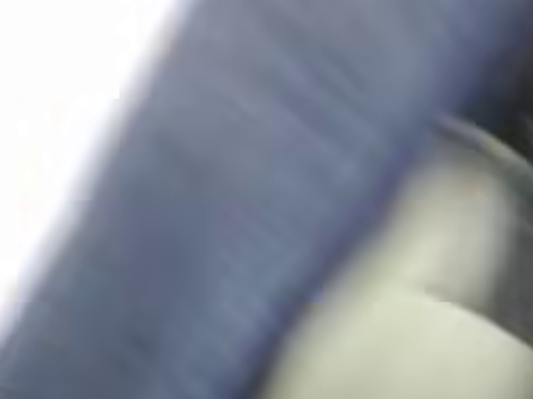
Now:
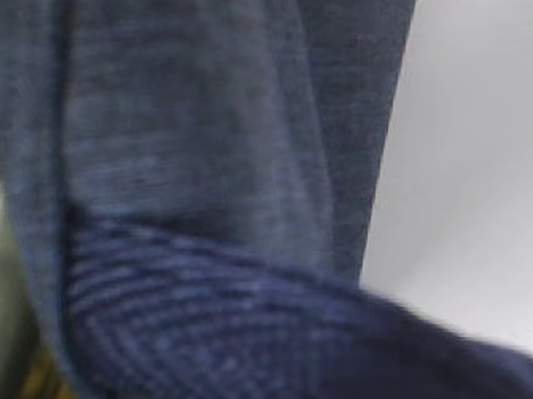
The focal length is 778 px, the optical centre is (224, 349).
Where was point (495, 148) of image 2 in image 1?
out of view
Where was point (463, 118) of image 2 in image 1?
out of view
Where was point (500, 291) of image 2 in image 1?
out of view
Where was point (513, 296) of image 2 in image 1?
out of view
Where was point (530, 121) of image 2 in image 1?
out of view
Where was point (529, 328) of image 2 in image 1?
out of view
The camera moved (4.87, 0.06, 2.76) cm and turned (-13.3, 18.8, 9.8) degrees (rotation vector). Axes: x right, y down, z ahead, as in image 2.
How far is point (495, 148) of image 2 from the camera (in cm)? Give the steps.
Match in image 1: out of view, so can't triangulate
Depth ≈ 24.9 cm
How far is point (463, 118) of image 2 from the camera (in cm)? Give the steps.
Match in image 1: out of view, so can't triangulate
Depth ≈ 25.0 cm
